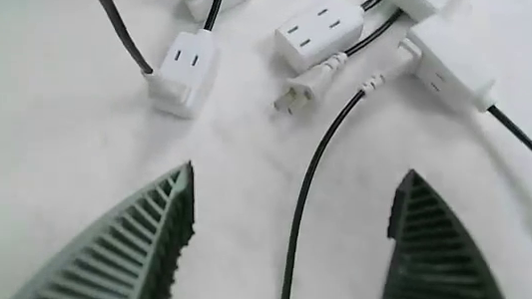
(1) What's the grasp width for the white two-prong plug at (x=180, y=88)? I need it in millimetres. Answer in JSON.
Solution: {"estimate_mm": 35}
(2) Figure out the length of the white two-prong plug at (x=180, y=88). I need it in millimetres. Answer in JSON.
Solution: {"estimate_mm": 54}
